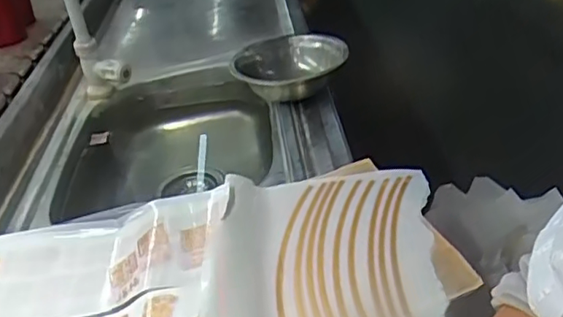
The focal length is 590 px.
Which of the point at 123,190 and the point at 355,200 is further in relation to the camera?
the point at 123,190

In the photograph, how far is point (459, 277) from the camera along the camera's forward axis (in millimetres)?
481

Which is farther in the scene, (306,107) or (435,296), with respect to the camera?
(306,107)

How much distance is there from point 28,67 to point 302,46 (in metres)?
0.622

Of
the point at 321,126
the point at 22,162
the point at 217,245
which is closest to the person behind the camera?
the point at 217,245

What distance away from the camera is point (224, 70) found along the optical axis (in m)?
1.028

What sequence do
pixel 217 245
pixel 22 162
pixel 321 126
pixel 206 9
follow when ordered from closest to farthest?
pixel 217 245 → pixel 321 126 → pixel 22 162 → pixel 206 9

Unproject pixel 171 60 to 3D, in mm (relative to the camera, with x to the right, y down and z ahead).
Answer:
(-205, -182, 1097)

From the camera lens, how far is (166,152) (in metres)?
0.957

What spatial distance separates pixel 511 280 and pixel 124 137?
751 mm

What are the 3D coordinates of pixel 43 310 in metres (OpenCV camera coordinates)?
(-0.226, 0.144, 0.556)

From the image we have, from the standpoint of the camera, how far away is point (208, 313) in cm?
47.4

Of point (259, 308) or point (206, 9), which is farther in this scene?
point (206, 9)

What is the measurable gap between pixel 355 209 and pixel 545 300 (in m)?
0.244

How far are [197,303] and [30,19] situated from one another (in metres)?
1.083

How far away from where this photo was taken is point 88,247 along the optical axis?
2.042 ft

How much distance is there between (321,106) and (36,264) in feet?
1.278

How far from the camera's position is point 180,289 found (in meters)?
0.510

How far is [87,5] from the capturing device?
3.565ft

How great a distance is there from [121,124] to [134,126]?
0.035 meters

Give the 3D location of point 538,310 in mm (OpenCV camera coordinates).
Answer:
(149, 88, 341)

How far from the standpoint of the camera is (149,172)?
0.953m

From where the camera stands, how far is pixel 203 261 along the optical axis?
0.522 meters
